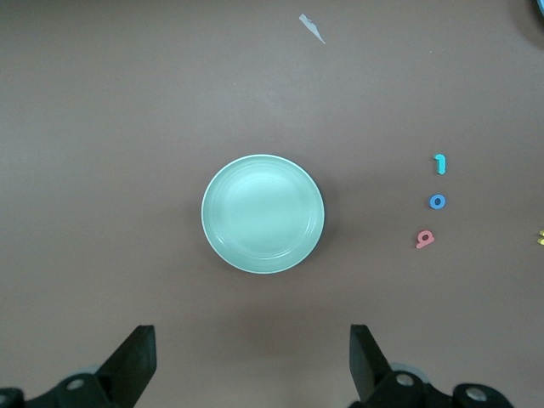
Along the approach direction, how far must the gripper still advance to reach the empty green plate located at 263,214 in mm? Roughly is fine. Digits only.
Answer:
390
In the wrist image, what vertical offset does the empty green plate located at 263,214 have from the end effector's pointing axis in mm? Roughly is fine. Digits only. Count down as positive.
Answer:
-17
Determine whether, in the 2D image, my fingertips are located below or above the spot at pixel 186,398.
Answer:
above
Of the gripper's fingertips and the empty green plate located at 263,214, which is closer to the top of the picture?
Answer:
the empty green plate located at 263,214
